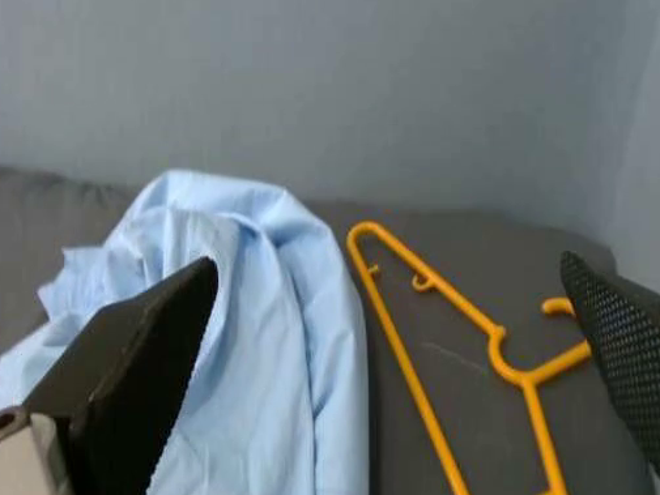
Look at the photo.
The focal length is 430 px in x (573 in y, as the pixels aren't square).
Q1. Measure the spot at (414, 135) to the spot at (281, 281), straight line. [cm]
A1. The direct distance between the spot at (414, 135) and the spot at (281, 281) works out to 27.6 cm.

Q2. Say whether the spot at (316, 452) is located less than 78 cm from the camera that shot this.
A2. Yes

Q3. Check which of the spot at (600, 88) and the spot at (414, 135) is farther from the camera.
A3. When the spot at (600, 88) and the spot at (414, 135) are compared by camera distance, the farther is the spot at (414, 135).

